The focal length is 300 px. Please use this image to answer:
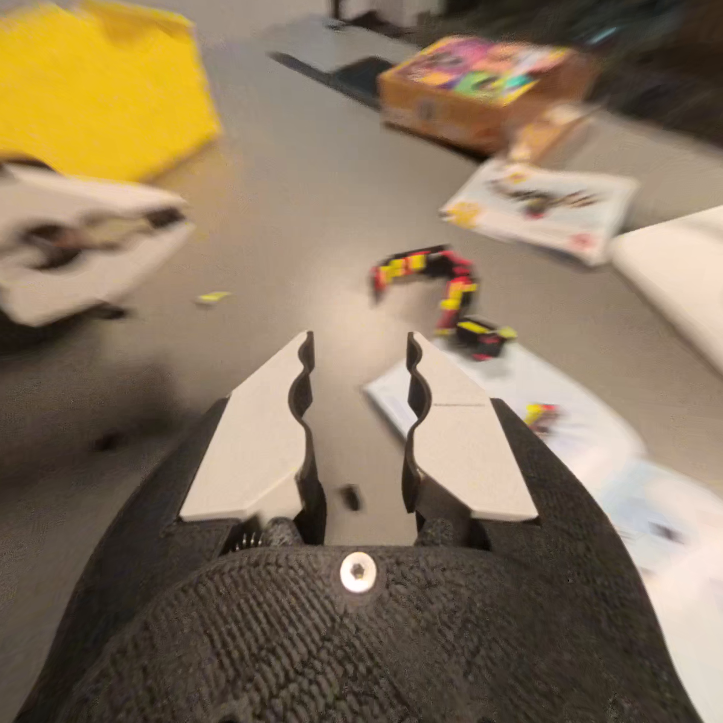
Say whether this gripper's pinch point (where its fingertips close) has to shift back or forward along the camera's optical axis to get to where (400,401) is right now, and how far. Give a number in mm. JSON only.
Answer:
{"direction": "forward", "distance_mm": 45}

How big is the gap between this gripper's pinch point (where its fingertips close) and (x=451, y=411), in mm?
75

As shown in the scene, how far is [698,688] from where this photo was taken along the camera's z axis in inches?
4.96

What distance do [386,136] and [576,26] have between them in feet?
10.707

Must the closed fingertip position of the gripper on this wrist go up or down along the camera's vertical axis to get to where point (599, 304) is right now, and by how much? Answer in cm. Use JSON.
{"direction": "up", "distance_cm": 3.0}

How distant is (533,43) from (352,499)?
3.292 meters

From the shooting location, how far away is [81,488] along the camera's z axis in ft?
0.620

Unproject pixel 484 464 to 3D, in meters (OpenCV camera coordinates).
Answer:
(0.029, 0.025, 0.073)

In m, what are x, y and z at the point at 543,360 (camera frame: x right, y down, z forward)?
(0.128, -0.001, 0.214)

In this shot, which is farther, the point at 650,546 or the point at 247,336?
the point at 247,336

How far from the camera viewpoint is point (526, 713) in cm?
3.7

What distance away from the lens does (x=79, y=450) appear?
201 mm

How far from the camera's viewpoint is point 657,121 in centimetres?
154.5

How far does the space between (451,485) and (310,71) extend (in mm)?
639

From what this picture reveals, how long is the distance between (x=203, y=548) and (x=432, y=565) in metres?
0.042

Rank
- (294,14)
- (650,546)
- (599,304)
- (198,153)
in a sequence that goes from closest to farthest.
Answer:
(650,546), (599,304), (198,153), (294,14)

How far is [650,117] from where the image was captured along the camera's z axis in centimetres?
156.7

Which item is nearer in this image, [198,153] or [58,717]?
[58,717]

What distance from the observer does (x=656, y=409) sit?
0.635 ft

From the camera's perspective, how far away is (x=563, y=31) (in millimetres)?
2202

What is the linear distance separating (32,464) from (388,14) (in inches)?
151.44

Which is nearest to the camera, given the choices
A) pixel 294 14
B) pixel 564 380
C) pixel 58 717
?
pixel 58 717

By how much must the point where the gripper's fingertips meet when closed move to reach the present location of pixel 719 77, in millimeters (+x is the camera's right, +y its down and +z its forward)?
(1883, -1480, 1444)

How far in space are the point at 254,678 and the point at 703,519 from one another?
0.219 m

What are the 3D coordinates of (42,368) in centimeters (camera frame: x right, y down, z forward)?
(-24.8, 0.5, 23.5)

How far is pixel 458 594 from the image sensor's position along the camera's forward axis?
0.047 m

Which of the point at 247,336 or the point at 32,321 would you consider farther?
the point at 247,336
